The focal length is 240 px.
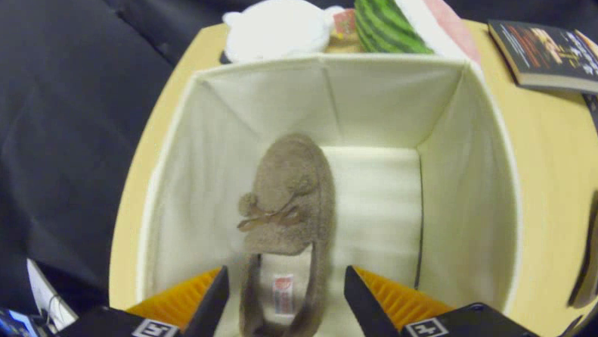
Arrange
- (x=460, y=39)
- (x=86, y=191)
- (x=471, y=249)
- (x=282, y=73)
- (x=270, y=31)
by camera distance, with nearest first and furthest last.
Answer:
1. (x=471, y=249)
2. (x=282, y=73)
3. (x=460, y=39)
4. (x=270, y=31)
5. (x=86, y=191)

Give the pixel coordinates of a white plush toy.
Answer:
(276, 29)

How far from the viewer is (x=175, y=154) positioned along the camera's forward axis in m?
0.14

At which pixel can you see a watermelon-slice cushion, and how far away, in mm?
(408, 14), 190 mm

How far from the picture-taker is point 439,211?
7.12 inches

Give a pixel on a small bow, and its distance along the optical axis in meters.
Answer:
[287,207], 0.180 meters

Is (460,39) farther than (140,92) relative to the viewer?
No

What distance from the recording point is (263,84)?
0.559 feet

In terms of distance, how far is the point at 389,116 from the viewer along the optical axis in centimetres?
18.9

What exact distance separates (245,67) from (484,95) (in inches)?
6.14

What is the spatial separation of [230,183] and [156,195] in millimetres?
79

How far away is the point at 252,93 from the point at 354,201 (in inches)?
6.25

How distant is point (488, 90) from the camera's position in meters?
0.10

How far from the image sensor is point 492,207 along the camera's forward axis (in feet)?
0.33

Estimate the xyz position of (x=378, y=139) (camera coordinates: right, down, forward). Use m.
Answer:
(0.081, -0.033, 0.239)

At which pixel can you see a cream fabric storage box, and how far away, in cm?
[469, 191], 13.1 cm

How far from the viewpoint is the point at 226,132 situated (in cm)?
19.2

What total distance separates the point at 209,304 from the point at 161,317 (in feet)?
0.10

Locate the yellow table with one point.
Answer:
[548,138]

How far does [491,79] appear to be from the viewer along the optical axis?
267 mm

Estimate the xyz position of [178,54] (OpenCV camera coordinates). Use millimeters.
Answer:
(-398, -432, 653)

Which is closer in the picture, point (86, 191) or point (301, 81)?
point (301, 81)
